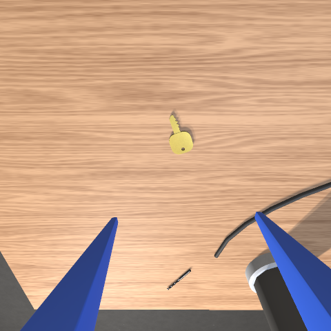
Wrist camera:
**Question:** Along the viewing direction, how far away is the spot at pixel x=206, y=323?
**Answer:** 1.656 metres

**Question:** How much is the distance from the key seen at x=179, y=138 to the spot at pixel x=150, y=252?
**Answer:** 0.191 metres

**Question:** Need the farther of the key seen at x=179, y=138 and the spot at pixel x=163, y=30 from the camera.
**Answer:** the key seen at x=179, y=138

